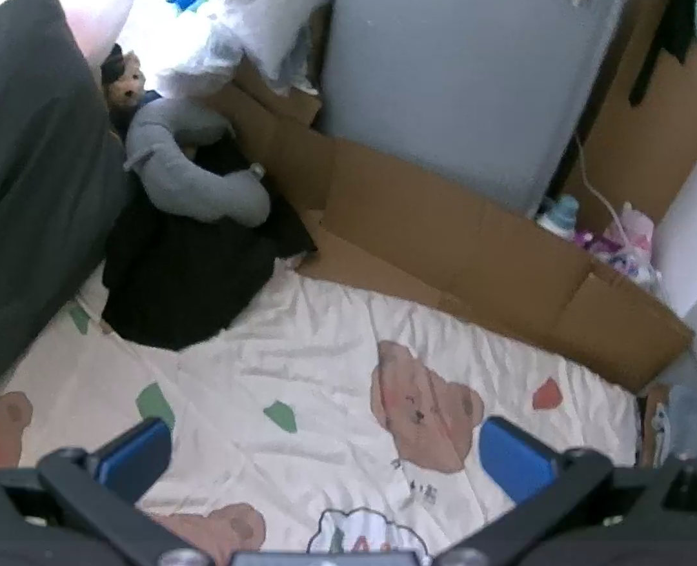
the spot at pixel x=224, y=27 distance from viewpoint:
73 cm
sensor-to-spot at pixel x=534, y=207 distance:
85 cm
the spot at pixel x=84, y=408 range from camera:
58 cm
